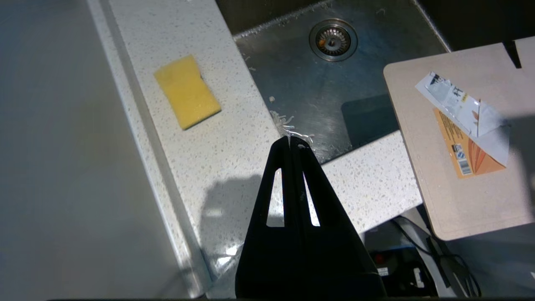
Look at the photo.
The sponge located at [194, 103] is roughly 2.0 in across.
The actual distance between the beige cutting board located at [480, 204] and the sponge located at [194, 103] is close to 15.4 in.
